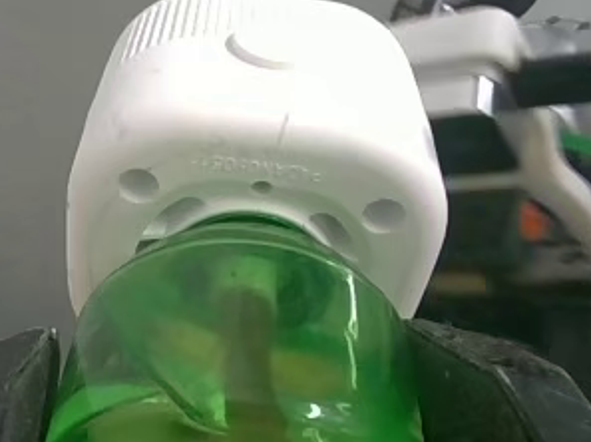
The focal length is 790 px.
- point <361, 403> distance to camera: 82 mm
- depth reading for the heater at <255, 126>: 102 mm
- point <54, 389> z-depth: 87 mm
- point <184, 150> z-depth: 100 mm
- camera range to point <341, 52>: 120 mm
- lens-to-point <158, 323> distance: 85 mm
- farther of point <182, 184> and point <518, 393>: point <182, 184>
